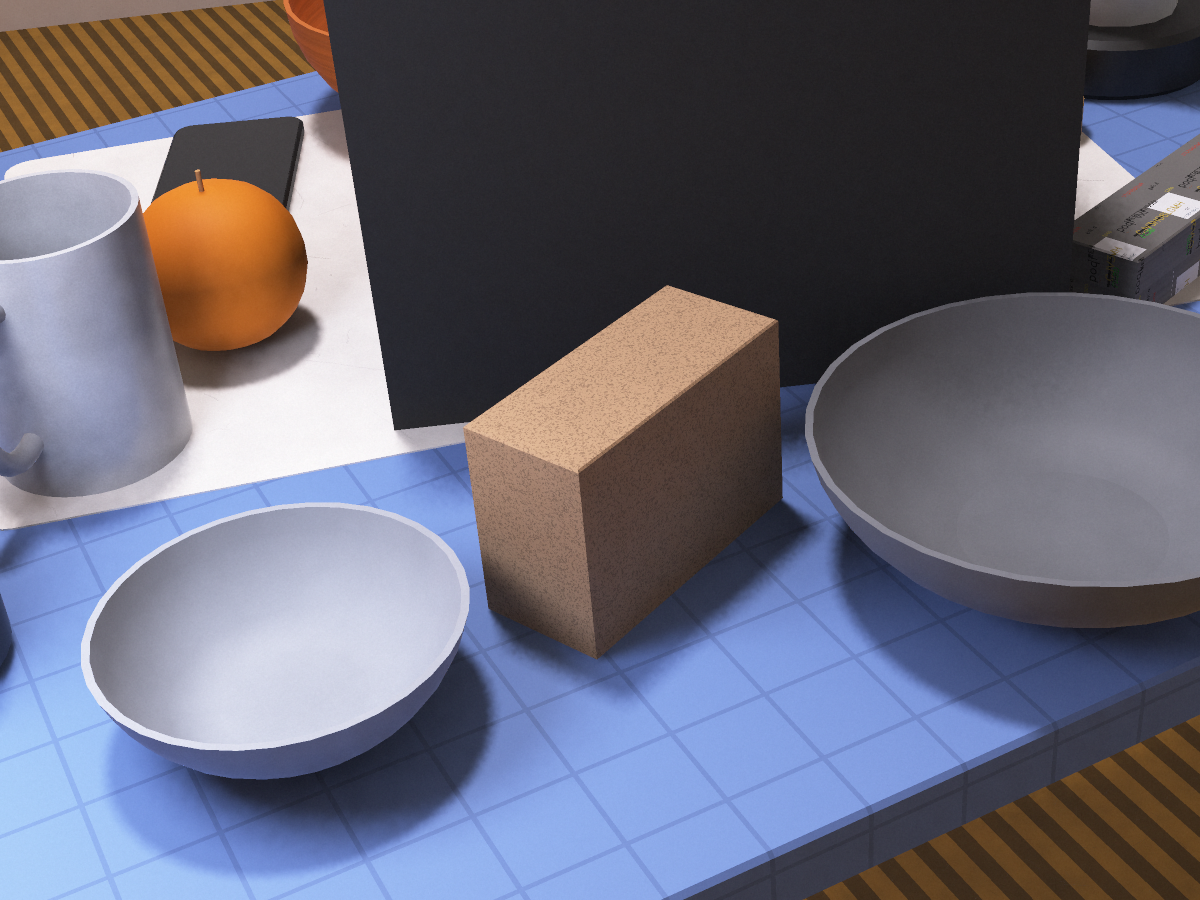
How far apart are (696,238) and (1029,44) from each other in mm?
155

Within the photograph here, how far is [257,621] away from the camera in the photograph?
2.291 feet

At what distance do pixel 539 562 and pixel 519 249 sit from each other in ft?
0.53

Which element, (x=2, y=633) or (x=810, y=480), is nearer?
(x=2, y=633)

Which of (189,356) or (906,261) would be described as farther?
(189,356)

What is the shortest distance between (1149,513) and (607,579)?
219mm

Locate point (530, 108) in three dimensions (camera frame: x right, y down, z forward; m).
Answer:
(-0.028, -0.136, 0.739)

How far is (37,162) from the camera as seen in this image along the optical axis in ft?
3.57

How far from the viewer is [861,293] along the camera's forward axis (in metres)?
0.80

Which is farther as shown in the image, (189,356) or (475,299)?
(189,356)

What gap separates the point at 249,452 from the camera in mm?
812

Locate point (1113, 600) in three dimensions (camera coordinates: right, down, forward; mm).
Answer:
(170, 50, 613)

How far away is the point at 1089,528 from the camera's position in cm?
71.6

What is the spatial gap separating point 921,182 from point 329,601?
0.982ft

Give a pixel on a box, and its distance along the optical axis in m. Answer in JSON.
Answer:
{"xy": [627, 467], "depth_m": 0.655}

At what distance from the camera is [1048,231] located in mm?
791

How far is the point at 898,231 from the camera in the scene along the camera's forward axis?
30.89 inches

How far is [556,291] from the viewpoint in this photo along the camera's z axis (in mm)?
786
